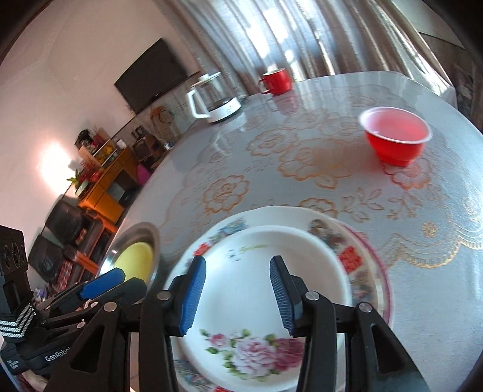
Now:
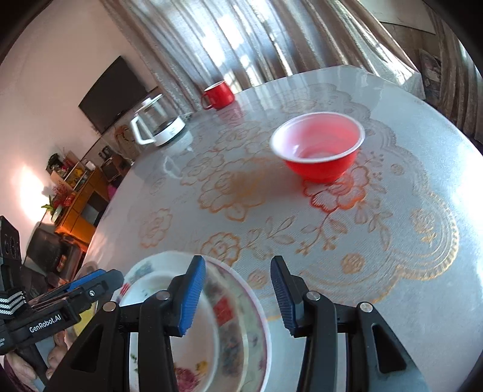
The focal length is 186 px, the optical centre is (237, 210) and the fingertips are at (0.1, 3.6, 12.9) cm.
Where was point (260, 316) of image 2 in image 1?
[381, 263]
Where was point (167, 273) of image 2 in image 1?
[269, 228]
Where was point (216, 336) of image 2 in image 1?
[345, 285]
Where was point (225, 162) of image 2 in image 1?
[300, 139]
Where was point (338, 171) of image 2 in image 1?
[412, 157]
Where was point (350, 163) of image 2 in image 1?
[419, 153]
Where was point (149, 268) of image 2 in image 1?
[241, 226]
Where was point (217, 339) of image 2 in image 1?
[346, 287]
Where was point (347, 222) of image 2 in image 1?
[421, 198]
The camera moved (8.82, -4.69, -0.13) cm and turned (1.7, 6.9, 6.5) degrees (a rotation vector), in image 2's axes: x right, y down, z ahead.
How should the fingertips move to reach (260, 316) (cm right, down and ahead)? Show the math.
In image 1: (381, 263)
Lens distortion: too large to triangulate
Estimated depth ≈ 12.4 cm
Right of the camera ≈ 1.7 cm
Down from the camera ≈ 8.0 cm
From the fingertips = (right, down, depth) - fingertips = (1.7, 8.0, 12.4) - (0.1, 3.6, 12.9) = (1.6, 4.4, -0.5) cm
Between the fingers? no
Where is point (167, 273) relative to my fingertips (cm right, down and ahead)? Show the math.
In image 1: (269, 228)
Lens distortion: too large to triangulate
Estimated depth ≈ 18.0 cm
Right of the camera ≈ -7.5 cm
Down from the camera ≈ 6.7 cm
From the fingertips = (right, down, depth) - fingertips = (-7.5, 6.7, 18.0) - (0.1, 3.6, 12.9) = (-7.6, 3.1, 5.1) cm
Between the fingers? no
